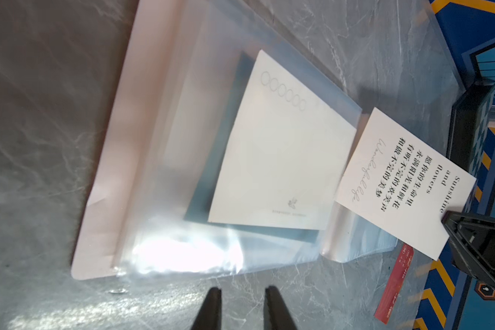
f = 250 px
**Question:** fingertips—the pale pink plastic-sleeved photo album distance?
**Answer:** roughly 8.8 cm

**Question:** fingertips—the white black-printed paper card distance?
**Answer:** roughly 22.8 cm

